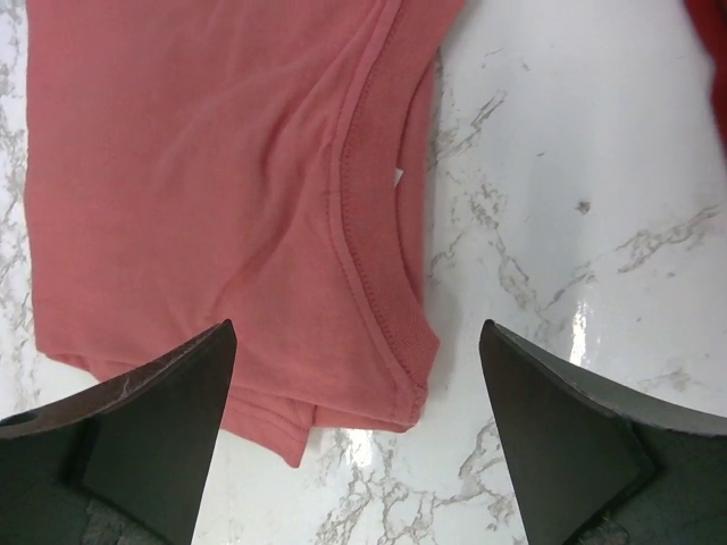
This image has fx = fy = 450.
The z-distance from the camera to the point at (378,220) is 19 cm.
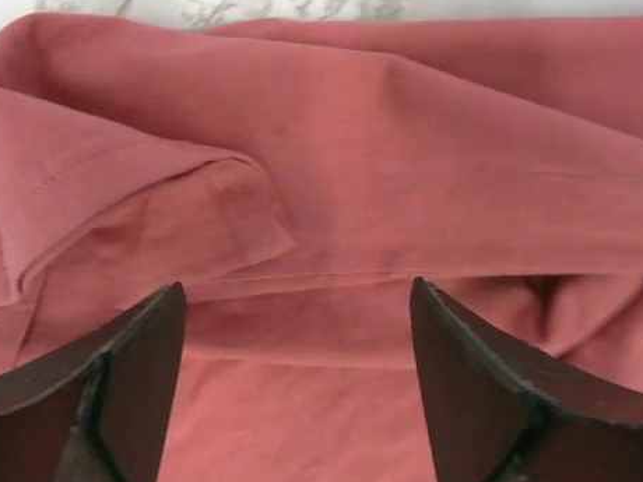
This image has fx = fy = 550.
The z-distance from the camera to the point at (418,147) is 20 cm.
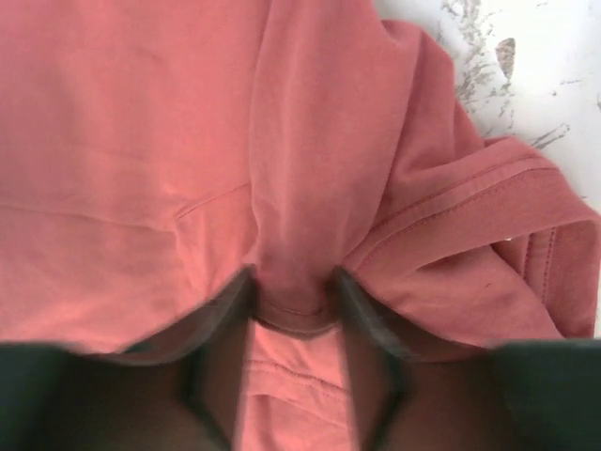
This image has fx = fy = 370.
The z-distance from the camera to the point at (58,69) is 21 cm.
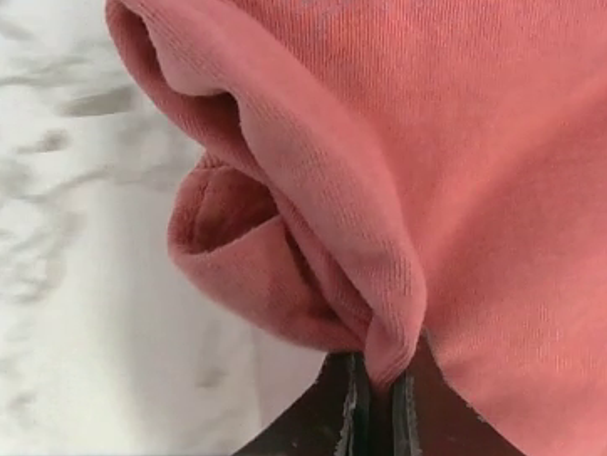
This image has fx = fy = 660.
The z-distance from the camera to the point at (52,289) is 23 cm.
